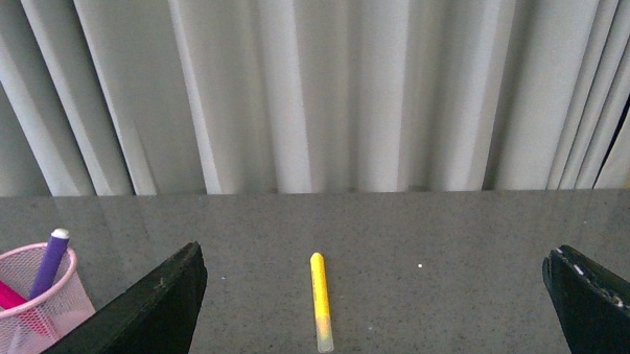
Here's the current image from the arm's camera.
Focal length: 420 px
Prompt: Determine the lateral and vertical displacement of the end effector required to align it with the yellow marker at 319,283 in the tool frame. (in cm) No need to be exact.
Response: left by 3, down by 29

Prompt: How deep is the purple pen at 59,239 relative to the fingertips, in the gripper's pointing direction, in cm? No need to be exact. Digits only.
Response: 22

Prompt: How much left-right adjustment before the fingers are lined up with the purple pen at 59,239, in cm? No need to be exact.
Response: left by 26

Prompt: Along the approach axis only, how far from the fingertips to the yellow marker at 319,283, in cm? No need to be exact. Digits only.
Response: 27

